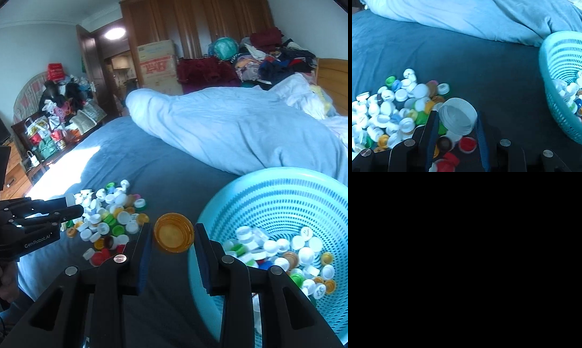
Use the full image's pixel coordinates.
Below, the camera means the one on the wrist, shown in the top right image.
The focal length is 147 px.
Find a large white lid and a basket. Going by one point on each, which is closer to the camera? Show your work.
Large white lid: at (458, 119), depth ~ 11.3 cm
Basket: at (574, 51), depth ~ 33.6 cm
Comparison: 11.3 < 33.6
Closer: large white lid
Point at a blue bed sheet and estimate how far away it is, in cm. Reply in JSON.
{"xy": [479, 74], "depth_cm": 39.6}
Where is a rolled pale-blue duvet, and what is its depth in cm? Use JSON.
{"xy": [467, 8], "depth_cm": 58.8}
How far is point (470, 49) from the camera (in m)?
0.478
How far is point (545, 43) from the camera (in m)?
0.292
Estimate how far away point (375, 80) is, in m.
0.407
